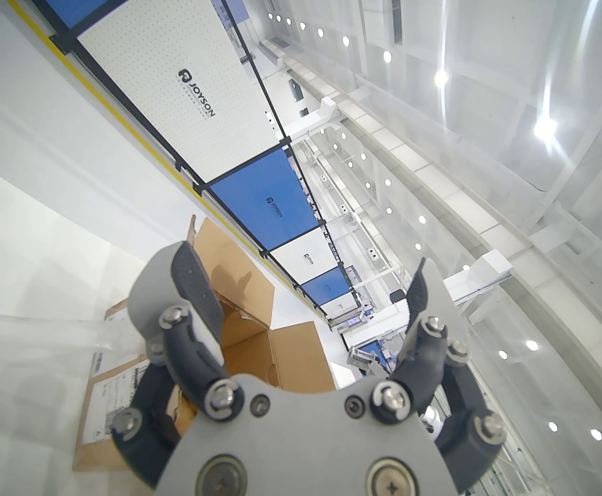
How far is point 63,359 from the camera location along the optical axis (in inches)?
11.30

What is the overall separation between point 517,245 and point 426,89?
4138mm

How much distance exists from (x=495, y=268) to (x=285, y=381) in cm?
546.1

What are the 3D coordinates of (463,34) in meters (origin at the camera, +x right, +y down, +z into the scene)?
(2.950, -4.035, 3.825)

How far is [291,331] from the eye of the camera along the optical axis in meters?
0.588

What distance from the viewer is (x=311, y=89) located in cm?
770.7

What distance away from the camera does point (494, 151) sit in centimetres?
454.9

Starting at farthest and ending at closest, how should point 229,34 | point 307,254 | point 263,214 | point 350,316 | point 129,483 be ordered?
point 350,316 > point 307,254 > point 263,214 > point 229,34 > point 129,483

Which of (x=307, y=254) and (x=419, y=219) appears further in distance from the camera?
(x=419, y=219)

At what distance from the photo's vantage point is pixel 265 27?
7.761 metres

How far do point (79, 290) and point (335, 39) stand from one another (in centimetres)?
938.3

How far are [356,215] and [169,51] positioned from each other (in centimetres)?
703.5

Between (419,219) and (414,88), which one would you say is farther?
(419,219)

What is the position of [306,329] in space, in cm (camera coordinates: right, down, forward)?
(0.0, 21.7, 59.3)

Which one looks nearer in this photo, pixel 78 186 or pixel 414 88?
pixel 78 186

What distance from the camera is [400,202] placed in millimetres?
7305

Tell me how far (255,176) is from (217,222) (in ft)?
2.279

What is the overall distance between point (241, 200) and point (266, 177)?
0.433 meters

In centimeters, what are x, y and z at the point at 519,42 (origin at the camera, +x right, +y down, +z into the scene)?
(346.6, -336.4, 313.9)

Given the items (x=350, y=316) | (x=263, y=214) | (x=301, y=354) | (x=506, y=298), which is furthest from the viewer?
(x=350, y=316)

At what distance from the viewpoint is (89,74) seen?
1.500 meters

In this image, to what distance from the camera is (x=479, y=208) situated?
16.940 feet

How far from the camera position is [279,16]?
301.74 inches
